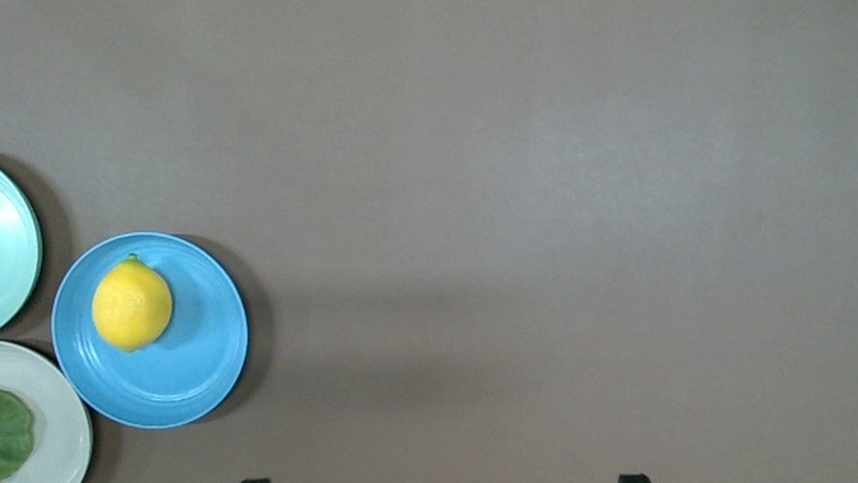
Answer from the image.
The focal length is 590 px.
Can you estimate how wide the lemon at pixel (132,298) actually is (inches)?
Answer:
Maybe 3.0 in.
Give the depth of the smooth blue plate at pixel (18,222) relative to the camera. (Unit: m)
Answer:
About 0.584 m from the camera.
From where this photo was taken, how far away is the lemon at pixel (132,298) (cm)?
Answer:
Its depth is about 54.1 cm.
